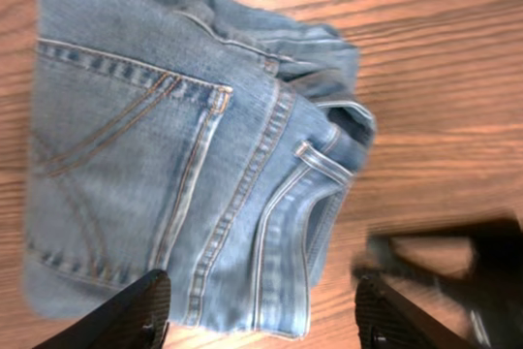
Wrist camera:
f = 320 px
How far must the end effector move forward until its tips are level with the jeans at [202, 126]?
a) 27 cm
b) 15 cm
b)
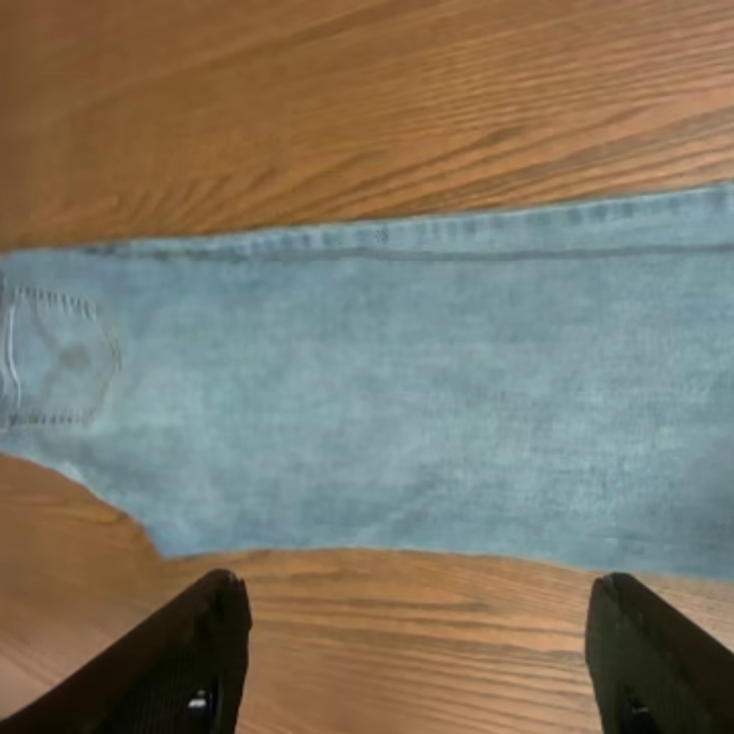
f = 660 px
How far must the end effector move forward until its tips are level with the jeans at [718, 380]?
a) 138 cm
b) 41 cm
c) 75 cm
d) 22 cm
d)
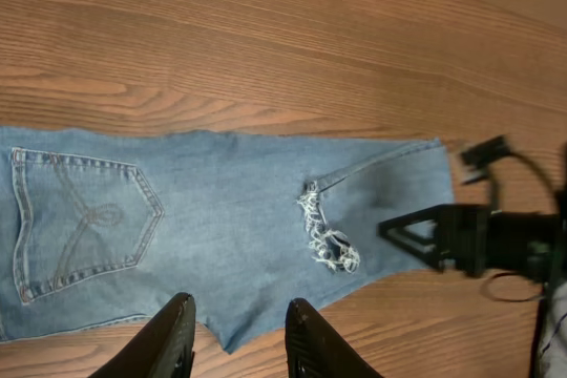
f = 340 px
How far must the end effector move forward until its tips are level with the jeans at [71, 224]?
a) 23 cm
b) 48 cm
a)
